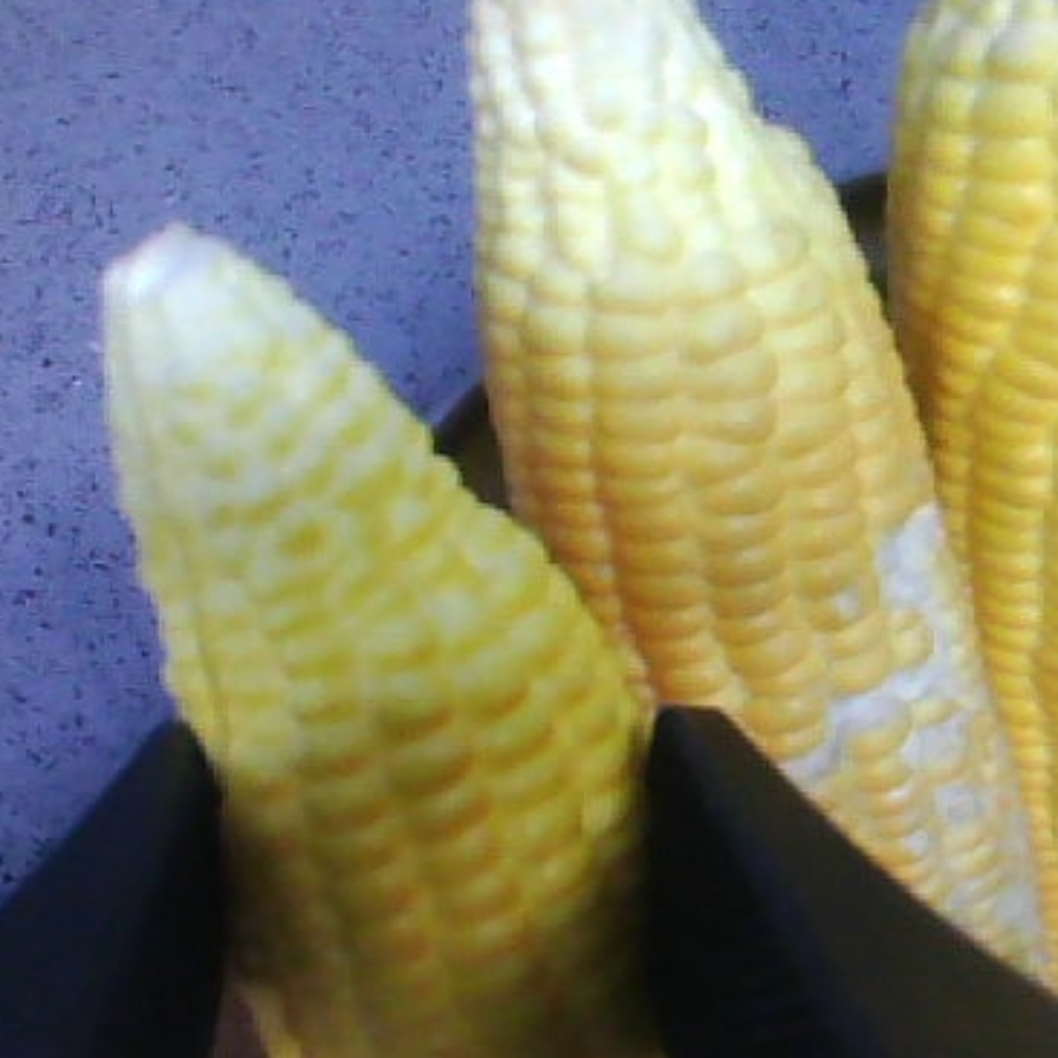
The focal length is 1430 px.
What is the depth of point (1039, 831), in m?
0.181
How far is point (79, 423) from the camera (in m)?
0.307
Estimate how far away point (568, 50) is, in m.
0.125
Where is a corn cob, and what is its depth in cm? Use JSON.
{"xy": [403, 695], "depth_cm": 10.6}
